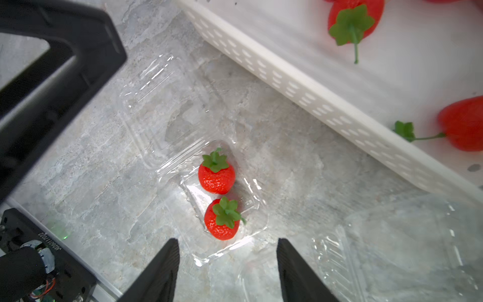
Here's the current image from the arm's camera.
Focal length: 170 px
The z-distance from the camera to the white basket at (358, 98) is 17.1 cm.
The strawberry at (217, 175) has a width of 3.8 cm.
